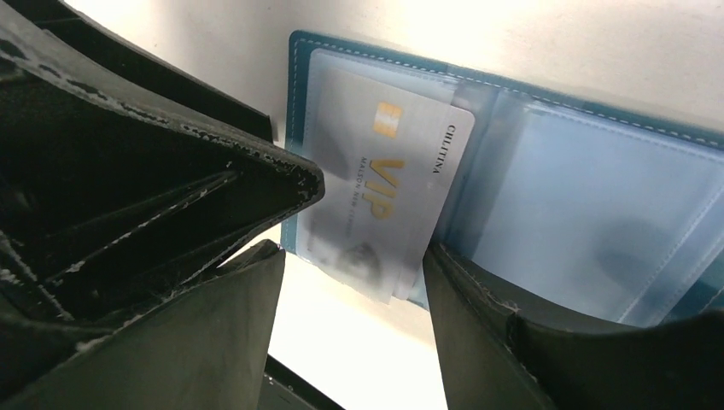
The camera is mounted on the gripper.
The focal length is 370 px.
With pixel columns counted from the left edge, is the centre column minus the card holder near (581, 211)'s column negative or positive?
Answer:
negative
Which side of the image is free of the card holder near (581, 211), left or right?
Answer:
left
